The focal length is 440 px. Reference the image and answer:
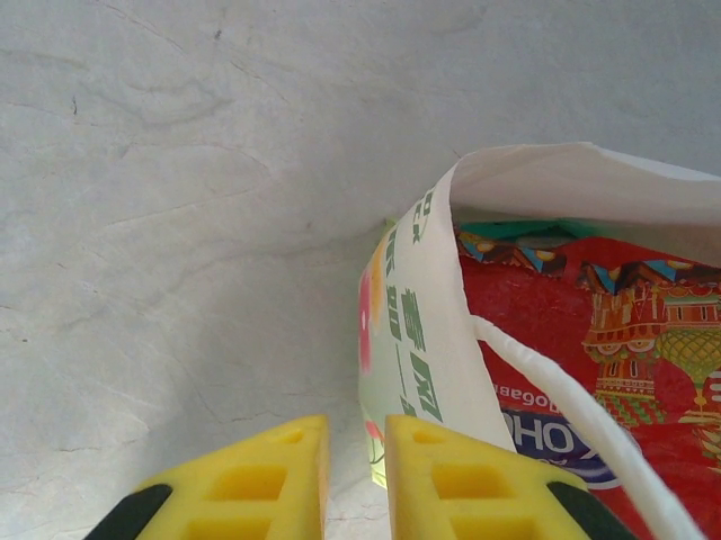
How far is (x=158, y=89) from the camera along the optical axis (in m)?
0.315

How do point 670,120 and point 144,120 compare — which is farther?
point 670,120

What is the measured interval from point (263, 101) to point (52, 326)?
216 mm

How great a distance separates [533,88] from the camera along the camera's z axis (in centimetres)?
40.0

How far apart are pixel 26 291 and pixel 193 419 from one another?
0.457ft

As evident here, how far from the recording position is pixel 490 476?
6.9 cm

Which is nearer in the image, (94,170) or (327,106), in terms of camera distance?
(94,170)

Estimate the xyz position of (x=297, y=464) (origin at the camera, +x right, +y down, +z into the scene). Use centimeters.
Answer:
(-0.9, 3.0, 6.9)

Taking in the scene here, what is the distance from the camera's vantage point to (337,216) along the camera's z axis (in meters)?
0.347

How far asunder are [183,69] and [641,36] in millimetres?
436

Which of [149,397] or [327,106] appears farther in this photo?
[327,106]

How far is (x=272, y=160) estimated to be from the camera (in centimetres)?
33.5

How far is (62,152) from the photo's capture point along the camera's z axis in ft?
0.977

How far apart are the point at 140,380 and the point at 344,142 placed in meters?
0.232

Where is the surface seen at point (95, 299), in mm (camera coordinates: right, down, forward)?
(-177, 19, 300)

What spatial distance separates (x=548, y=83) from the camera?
40.4cm

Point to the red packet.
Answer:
[543,308]

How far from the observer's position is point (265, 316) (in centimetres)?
32.9
